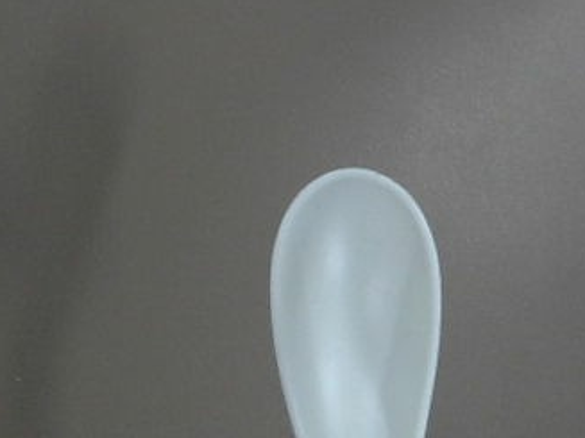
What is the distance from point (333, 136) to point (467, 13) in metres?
0.100

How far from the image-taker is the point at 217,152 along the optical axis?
335mm

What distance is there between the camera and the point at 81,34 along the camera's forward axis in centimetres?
33.3

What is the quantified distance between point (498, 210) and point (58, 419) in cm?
19.9

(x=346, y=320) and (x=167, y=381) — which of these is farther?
(x=167, y=381)

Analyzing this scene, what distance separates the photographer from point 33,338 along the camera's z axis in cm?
29.6

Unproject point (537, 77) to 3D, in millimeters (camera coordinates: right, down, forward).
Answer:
(118, -68, 393)

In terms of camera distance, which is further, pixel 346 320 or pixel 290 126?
pixel 290 126

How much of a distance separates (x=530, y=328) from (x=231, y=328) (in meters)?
0.129

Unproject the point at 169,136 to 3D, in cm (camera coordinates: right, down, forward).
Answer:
(-4.9, -3.3, 33.2)

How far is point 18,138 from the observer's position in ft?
1.032

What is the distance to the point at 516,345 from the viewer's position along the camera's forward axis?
1.147 feet

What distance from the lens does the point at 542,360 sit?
13.83 inches

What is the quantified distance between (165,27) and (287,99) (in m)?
0.059

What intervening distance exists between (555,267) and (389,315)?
147 millimetres

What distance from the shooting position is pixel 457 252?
0.354 m

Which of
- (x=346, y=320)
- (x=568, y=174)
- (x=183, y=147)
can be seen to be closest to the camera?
(x=346, y=320)

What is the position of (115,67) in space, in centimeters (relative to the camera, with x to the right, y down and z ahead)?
(-7.1, -6.1, 33.3)

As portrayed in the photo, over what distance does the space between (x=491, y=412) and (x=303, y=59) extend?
0.166 metres

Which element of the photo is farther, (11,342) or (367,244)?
(11,342)

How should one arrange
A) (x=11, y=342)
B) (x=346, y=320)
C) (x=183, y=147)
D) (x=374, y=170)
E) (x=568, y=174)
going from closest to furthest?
(x=346, y=320) → (x=11, y=342) → (x=183, y=147) → (x=374, y=170) → (x=568, y=174)

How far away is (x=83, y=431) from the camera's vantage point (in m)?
0.293

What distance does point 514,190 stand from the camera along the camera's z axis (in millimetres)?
371
